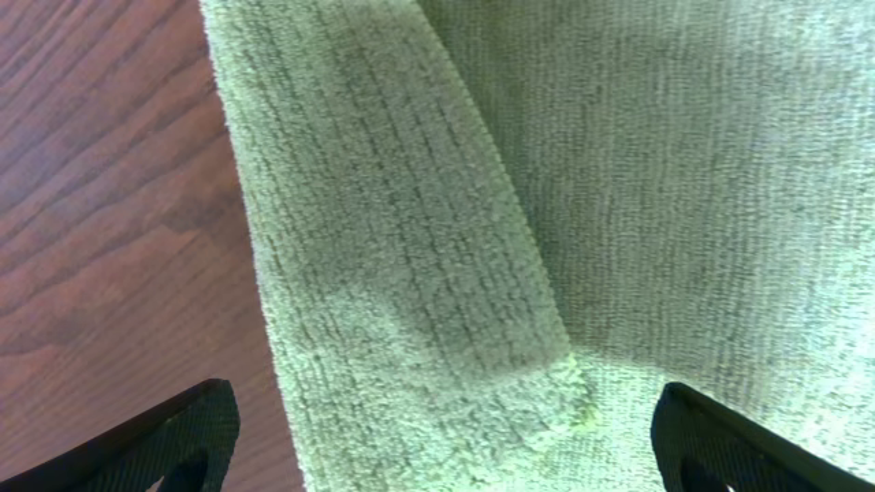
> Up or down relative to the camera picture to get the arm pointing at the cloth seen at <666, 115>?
up
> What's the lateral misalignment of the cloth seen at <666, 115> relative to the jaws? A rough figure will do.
0.06 meters right
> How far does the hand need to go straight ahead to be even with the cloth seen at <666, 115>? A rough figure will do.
approximately 0.04 meters
